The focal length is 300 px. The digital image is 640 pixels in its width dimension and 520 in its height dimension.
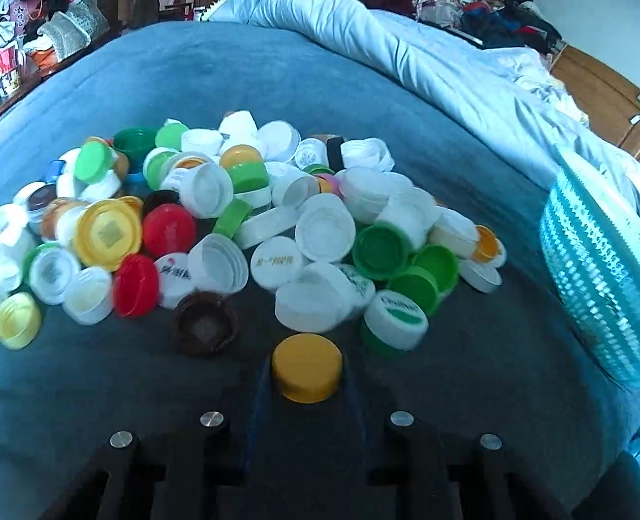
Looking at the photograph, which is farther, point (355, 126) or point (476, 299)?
point (355, 126)

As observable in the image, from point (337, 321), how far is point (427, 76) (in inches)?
22.68

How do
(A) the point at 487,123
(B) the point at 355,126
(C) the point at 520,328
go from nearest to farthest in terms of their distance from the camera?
(C) the point at 520,328 < (B) the point at 355,126 < (A) the point at 487,123

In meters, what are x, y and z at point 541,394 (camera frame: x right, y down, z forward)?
(0.161, 0.091, 0.158)

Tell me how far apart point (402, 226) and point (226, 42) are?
0.70 m

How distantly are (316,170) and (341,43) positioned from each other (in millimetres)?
637

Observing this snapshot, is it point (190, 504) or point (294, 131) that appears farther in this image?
point (294, 131)

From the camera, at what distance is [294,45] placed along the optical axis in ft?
2.12

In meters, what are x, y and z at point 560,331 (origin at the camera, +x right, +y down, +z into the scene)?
(0.220, 0.057, 0.204)

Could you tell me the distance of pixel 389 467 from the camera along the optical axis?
2.42 inches

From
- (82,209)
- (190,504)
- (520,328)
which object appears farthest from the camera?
(520,328)

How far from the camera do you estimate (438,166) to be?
0.33 m

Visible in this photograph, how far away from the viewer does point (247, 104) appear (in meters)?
0.32

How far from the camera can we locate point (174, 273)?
0.14 meters

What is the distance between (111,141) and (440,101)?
1.827 ft

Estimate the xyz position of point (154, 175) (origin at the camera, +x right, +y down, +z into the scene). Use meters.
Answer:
(-0.108, -0.058, 0.173)

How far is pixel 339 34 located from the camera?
0.60 metres

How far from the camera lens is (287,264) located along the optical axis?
15.1cm

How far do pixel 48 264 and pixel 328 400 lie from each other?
0.532 feet

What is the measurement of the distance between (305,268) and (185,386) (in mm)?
78

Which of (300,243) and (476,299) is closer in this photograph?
(300,243)

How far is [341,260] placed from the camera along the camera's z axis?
157 millimetres

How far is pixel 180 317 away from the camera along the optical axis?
12.7 cm
